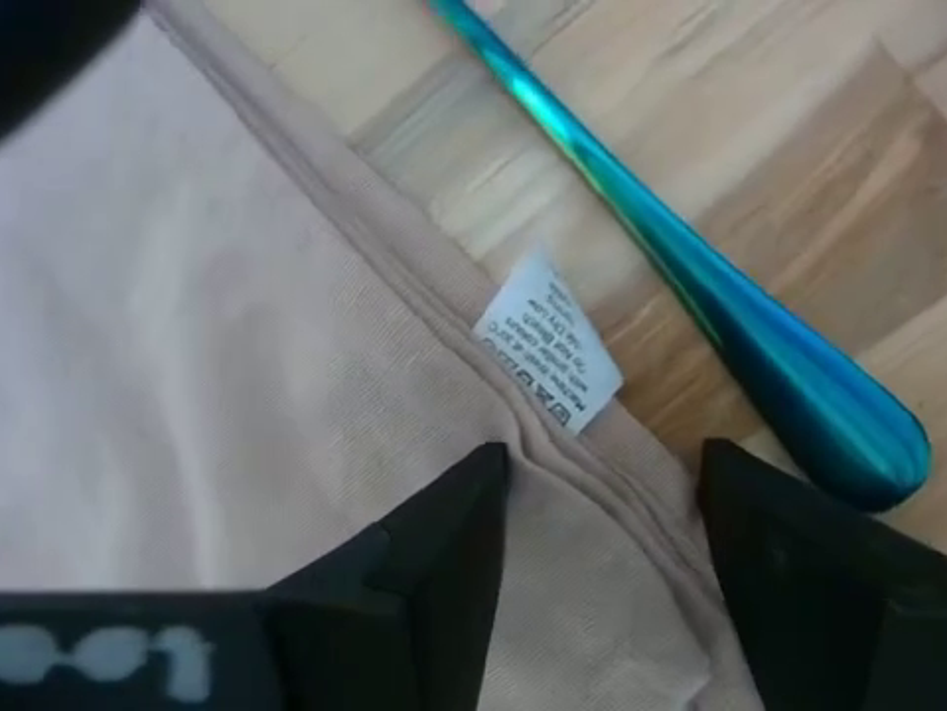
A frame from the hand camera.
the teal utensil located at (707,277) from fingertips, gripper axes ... Right by 1.4 cm, up by 3.4 cm and forward by 0.0 cm.
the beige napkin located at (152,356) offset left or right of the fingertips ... Left by 8.6 cm.
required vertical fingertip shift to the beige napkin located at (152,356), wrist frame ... Up by 1.5 cm.
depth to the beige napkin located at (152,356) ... 11.9 cm.
